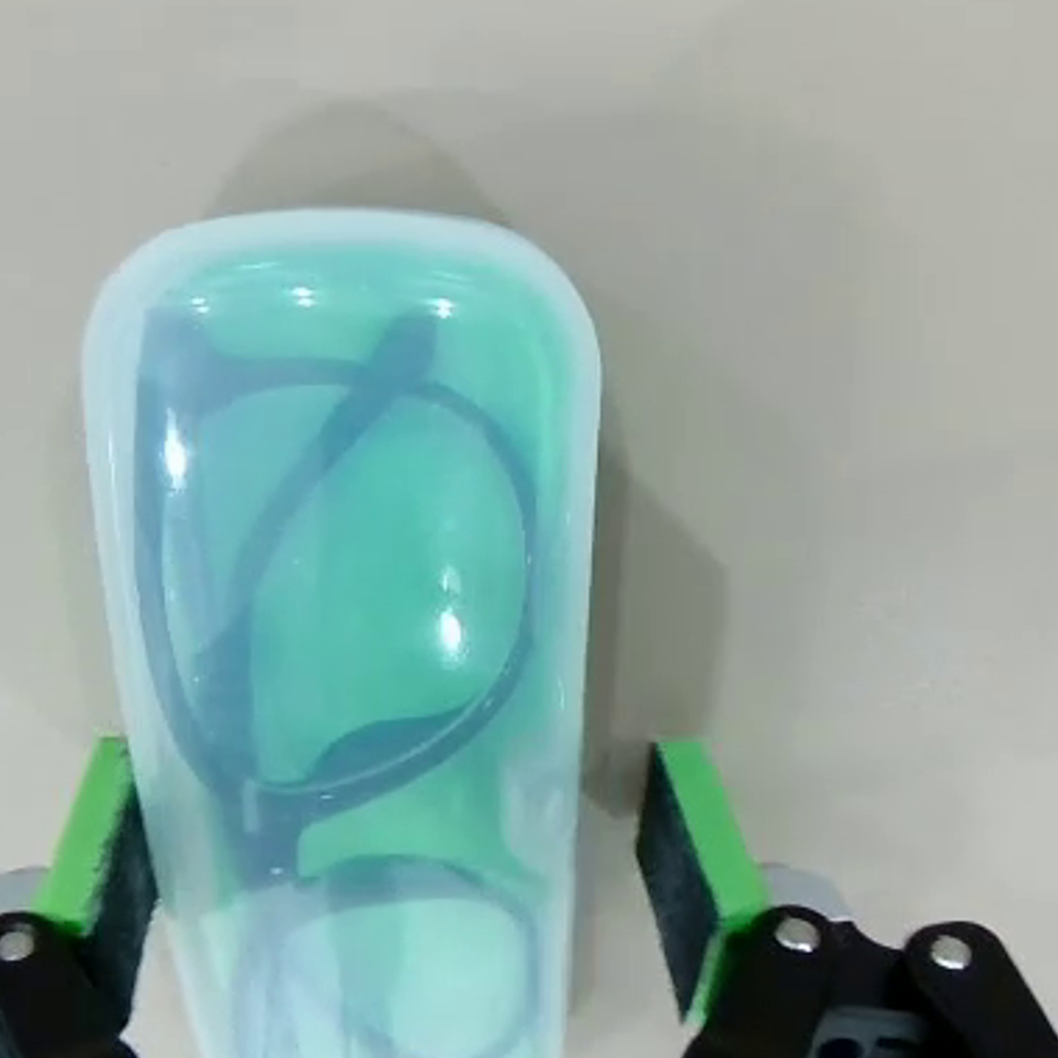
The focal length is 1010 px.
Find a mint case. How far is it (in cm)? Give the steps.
Pixel: (344, 637)
Edges: (118, 677), (584, 663)
Span in pixels = √((584 − 118)² + (677 − 663)²) = 466 px
Real span ≈ 6.1 cm
Depth = focal length × real span ÷ span in pixels = 1010 × 6.1 ÷ 466 = 13.2 cm
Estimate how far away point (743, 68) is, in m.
0.121
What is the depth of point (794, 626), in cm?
14.7
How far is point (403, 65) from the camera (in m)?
0.123
